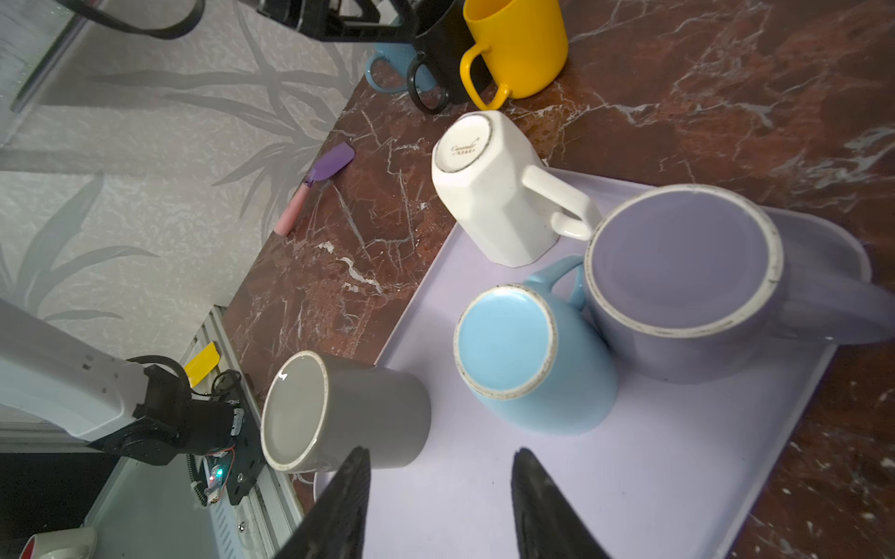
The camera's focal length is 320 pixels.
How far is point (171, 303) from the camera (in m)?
0.634
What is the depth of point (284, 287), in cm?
53.3
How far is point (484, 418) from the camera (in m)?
0.259
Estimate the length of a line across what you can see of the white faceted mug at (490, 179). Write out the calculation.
True span ~ 12.4 cm
Opposite edges: (443, 134), (555, 243)
Span in the image = sqrt((555 - 443)**2 + (243 - 134)**2) = 156 px
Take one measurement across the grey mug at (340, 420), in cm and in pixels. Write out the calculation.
True span ~ 13.5 cm
Opposite edges: (264, 405), (427, 437)
Span in the image = sqrt((427 - 264)**2 + (437 - 405)**2) = 166 px
